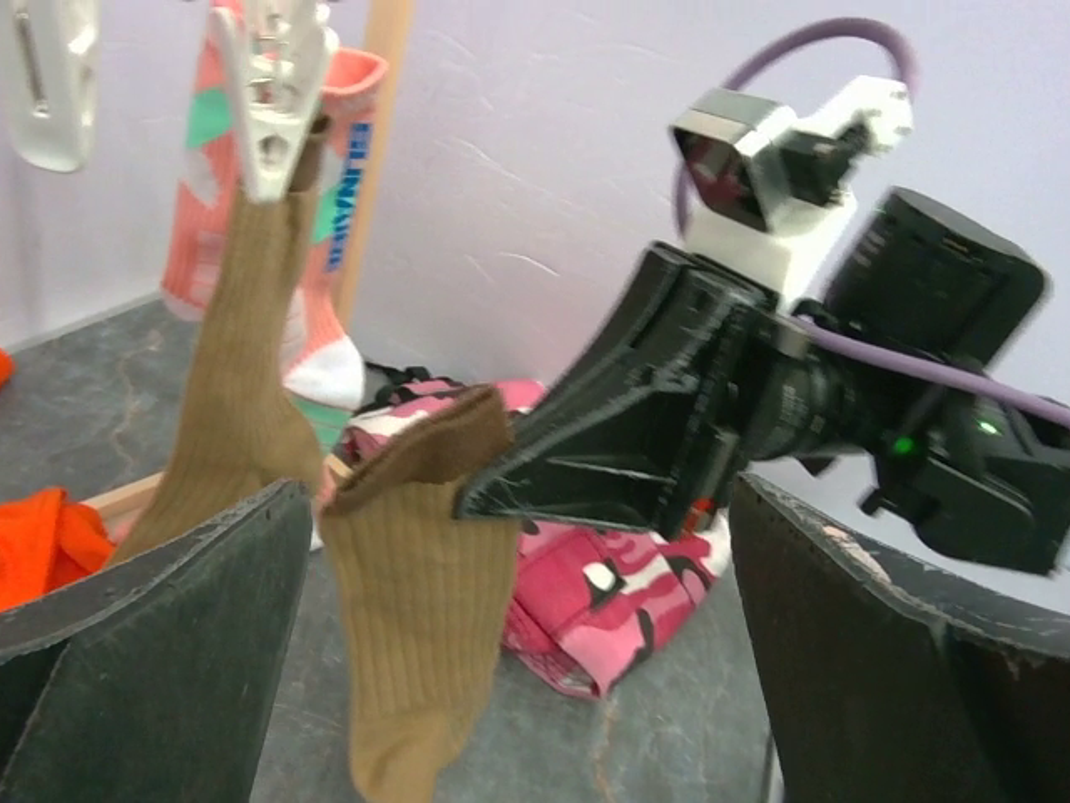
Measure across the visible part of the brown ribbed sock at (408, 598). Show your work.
Physical size ≈ 6.5 cm
Endpoints: (341, 604), (509, 590)
Apparent size = √((509 - 341)² + (604 - 590)²) = 169 px
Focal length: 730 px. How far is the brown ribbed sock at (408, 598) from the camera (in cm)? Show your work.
Depth = focal length · physical size / apparent size = 730 · 6.5 / 169 = 28.1 cm
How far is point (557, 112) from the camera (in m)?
0.646
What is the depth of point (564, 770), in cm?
47.2
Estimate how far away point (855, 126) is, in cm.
23.5
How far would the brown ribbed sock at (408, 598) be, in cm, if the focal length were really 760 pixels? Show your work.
Depth = focal length · physical size / apparent size = 760 · 6.5 / 169 = 29.2 cm
